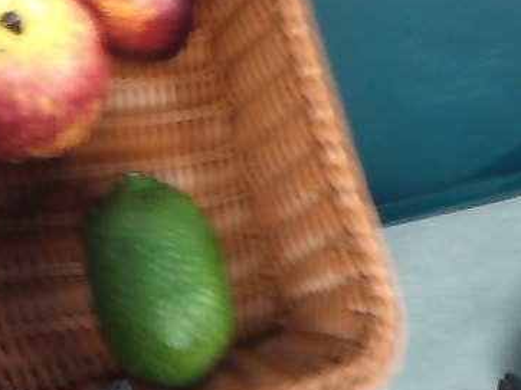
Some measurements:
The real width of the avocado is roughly five centimetres.
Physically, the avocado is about nine centimetres in length.
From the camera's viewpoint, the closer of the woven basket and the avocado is the avocado.
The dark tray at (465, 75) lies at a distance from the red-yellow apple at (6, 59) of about twenty-six centimetres.
